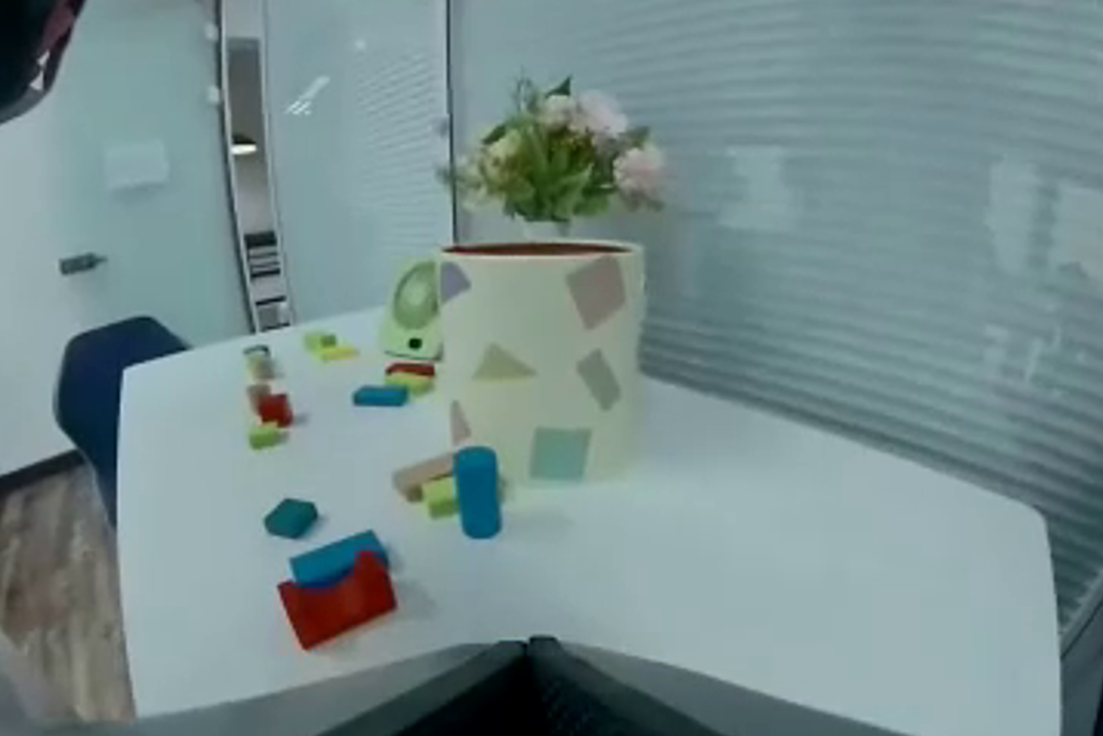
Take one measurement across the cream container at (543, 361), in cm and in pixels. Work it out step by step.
Physical size ~ 15.8 cm
Edges: (442, 361), (636, 361)
Size in pixels = 636 - 442 = 194 px
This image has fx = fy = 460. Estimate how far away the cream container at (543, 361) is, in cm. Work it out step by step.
Distance = focal length * physical size / size in pixels = 460 * 15.8 / 194 = 37.5 cm
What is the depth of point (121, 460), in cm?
42.7
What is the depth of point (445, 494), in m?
0.358
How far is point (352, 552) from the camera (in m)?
0.292
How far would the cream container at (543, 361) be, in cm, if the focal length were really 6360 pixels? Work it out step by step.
Distance = focal length * physical size / size in pixels = 6360 * 15.8 / 194 = 518.0 cm
